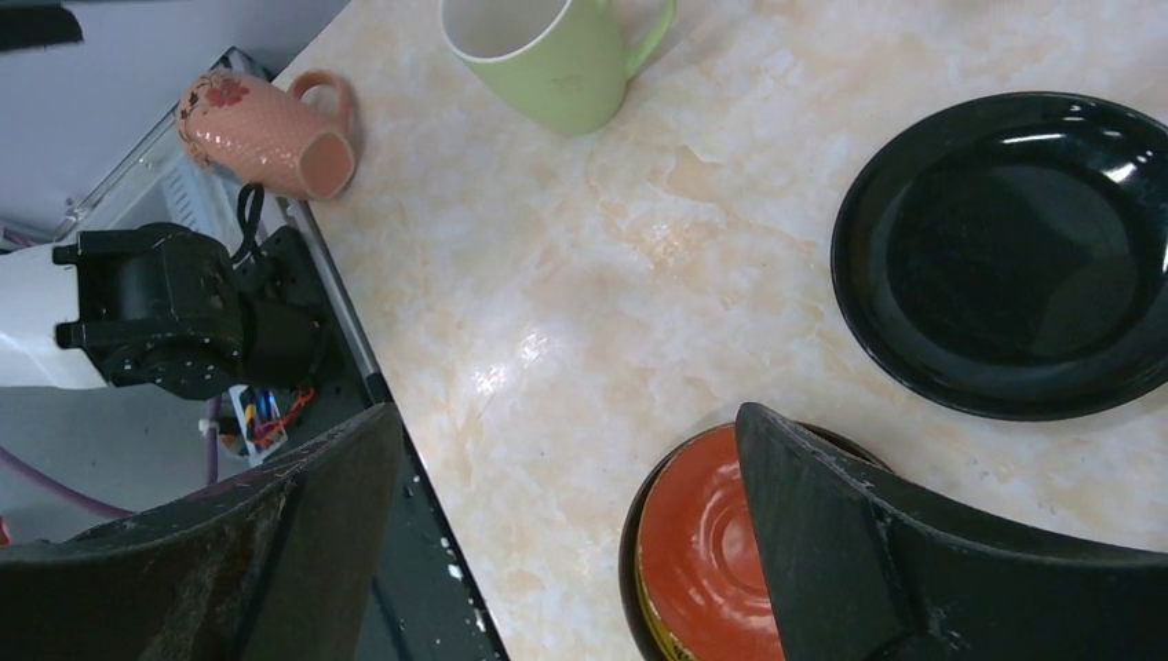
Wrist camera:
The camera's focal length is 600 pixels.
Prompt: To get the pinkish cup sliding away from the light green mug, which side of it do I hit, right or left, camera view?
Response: right

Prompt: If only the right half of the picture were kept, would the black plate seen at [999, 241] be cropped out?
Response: no

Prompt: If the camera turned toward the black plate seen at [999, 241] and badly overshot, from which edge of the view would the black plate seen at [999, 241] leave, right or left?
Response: left

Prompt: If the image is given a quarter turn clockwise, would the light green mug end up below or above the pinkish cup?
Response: below

